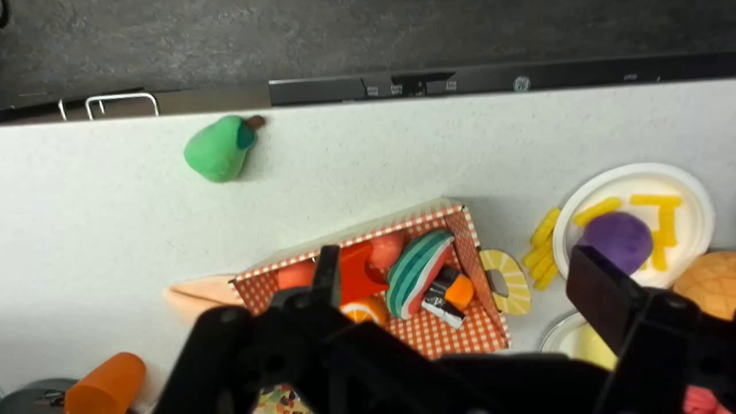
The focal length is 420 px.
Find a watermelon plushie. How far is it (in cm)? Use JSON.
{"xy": [416, 275], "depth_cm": 48.5}
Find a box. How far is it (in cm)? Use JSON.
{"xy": [486, 276], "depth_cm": 43.9}
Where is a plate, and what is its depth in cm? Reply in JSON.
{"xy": [704, 213], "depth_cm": 48.3}
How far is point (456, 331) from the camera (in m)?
0.502
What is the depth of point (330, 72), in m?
1.330
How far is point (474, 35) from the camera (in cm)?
125.2
